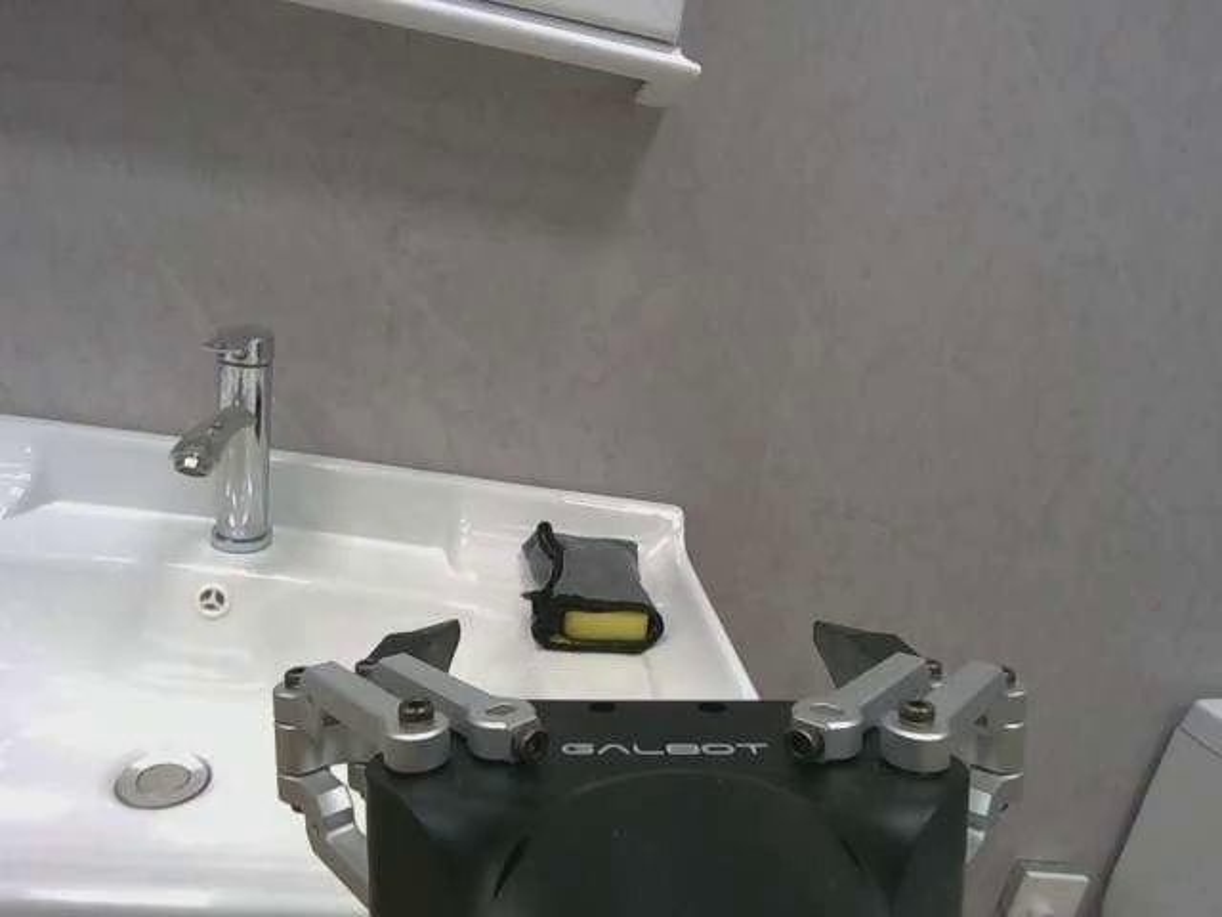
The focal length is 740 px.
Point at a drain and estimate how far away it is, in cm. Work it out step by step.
Pixel: (159, 782)
Edges: (117, 780), (209, 780)
Size in pixels = 209 - 117 = 92 px
Actual size ≈ 6.2 cm
Depth = focal length × actual size / size in pixels = 740 × 6.2 / 92 = 49.9 cm
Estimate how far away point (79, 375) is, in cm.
64.3
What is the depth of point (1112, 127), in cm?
68.0
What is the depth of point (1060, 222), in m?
0.70
